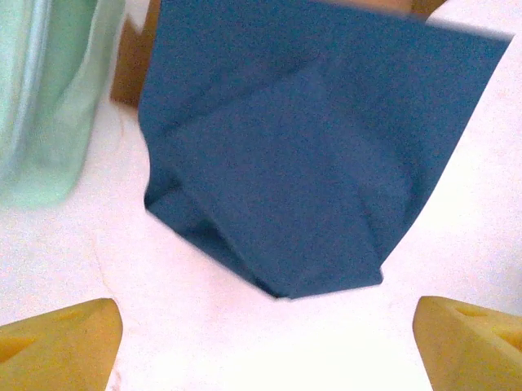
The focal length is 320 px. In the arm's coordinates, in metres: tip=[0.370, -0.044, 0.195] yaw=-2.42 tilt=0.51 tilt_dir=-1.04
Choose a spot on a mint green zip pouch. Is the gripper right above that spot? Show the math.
Mint green zip pouch: at (57, 42)
Going straight down, the gripper lands at: (244, 247)
Offset right in the image ~ -0.115 m
Offset up in the image ~ 0.133 m
Image right, in the arm's axes = (cos(yaw), sin(yaw)) = (cos(-2.42), sin(-2.42)) = (-0.751, -0.661)
Image up, in the arm's axes = (-sin(yaw), cos(yaw)) = (0.661, -0.751)
Move = offset right * image right + offset up * image up = -0.115 * (-0.751, -0.661) + 0.133 * (0.661, -0.751) = (0.174, -0.024) m
Goal = tip + move = (0.370, -0.044) + (0.174, -0.024) = (0.544, -0.068) m
Distance to move = sqrt(0.174**2 + (-0.024)**2) = 0.176 m
Lined up (within 0.02 m)? 0.176 >= 0.02, so no
